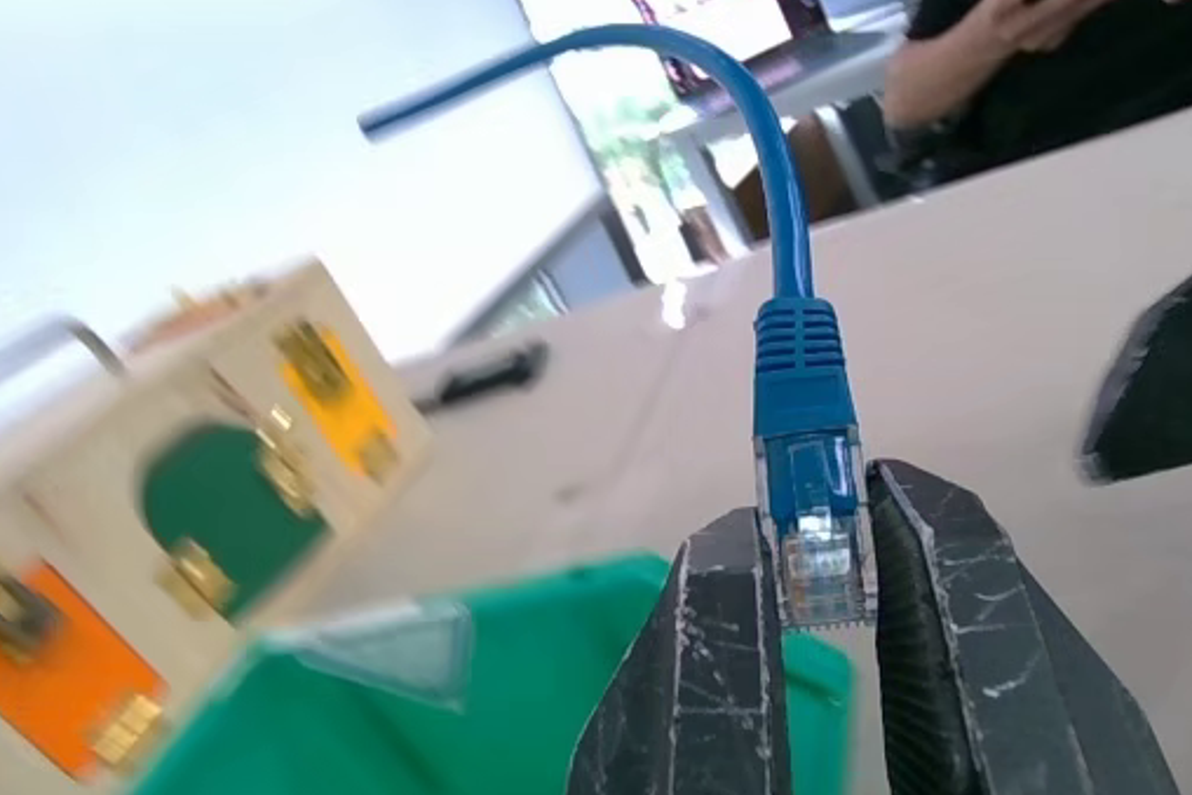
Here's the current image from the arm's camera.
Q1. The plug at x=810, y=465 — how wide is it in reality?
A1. Around 0.011 metres, I'd say.

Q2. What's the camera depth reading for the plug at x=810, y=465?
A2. It's about 0.094 metres away.

